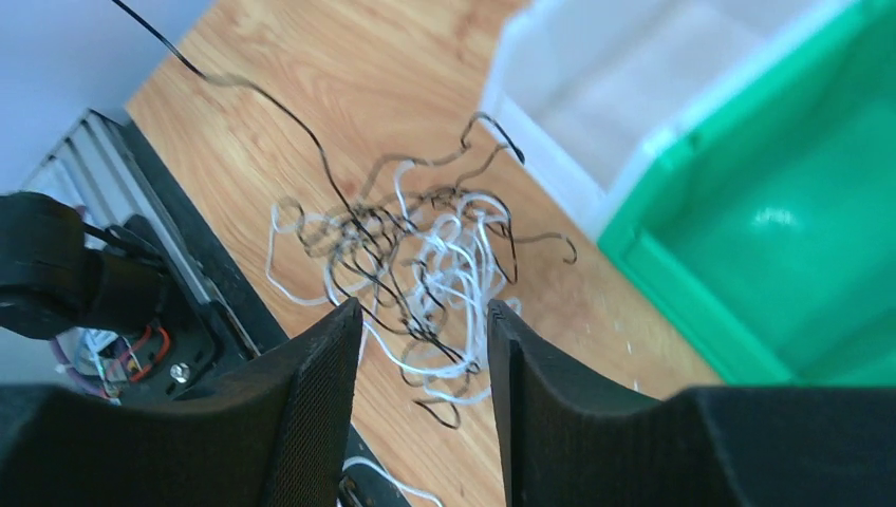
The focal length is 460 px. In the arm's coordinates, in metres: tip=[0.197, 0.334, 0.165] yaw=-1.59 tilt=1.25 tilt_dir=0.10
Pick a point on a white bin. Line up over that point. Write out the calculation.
White bin: pixel (614, 69)
Where the gripper would land: (518, 364)
Offset right in the picture ≈ 0.080 m
Offset up in the picture ≈ 0.196 m
Picture right, in the arm's axes = (cos(yaw), sin(yaw)) = (cos(-1.59), sin(-1.59)) = (-0.019, -1.000)
Picture up, in the arm's axes = (-sin(yaw), cos(yaw)) = (1.000, -0.019)
Move = offset right * picture right + offset up * picture up = 0.080 * (-0.019, -1.000) + 0.196 * (1.000, -0.019) = (0.194, -0.084) m
Goal = tip + move = (0.197, 0.334) + (0.194, -0.084) = (0.391, 0.250) m
Distance to move = sqrt(0.194^2 + (-0.084)^2) = 0.211 m
Already lined up (within 0.02 m)? 0.211 >= 0.02, so no
